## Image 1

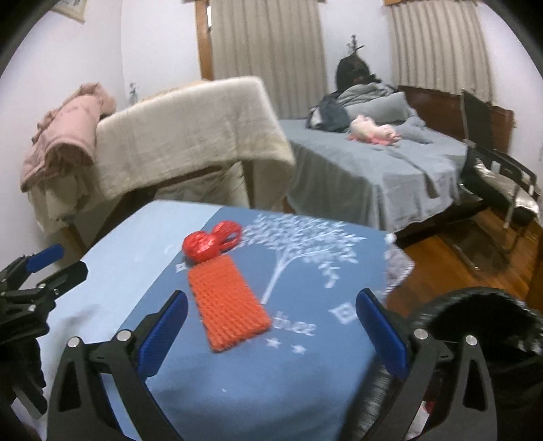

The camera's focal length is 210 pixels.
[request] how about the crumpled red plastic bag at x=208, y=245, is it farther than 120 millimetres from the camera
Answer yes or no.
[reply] yes
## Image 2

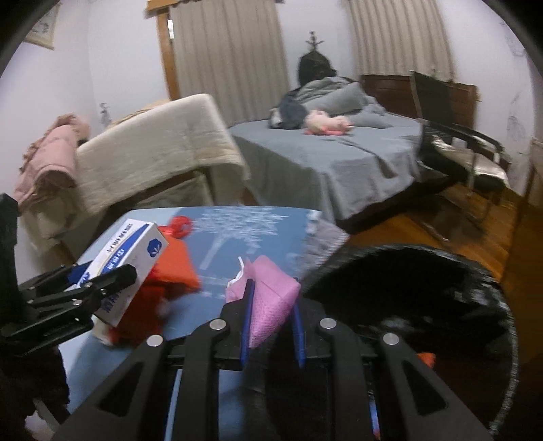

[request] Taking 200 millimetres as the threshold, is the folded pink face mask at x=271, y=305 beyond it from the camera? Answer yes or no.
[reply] no
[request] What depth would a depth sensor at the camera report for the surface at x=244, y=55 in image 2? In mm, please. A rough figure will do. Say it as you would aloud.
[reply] one thousand nine hundred forty-nine millimetres
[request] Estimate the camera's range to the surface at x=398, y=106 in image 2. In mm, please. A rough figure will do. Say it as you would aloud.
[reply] one thousand nine hundred sixteen millimetres
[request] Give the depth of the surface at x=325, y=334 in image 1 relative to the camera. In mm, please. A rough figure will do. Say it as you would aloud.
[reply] one hundred ninety-four millimetres
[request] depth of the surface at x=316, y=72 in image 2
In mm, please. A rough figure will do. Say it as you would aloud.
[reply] two thousand two hundred forty-five millimetres
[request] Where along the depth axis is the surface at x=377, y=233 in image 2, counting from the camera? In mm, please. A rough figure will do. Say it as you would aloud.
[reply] one thousand sixty-six millimetres
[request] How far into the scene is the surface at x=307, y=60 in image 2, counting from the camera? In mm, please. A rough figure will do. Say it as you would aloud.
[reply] two thousand two hundred millimetres
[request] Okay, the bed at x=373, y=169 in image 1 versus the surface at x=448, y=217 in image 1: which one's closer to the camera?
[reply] the bed at x=373, y=169 in image 1
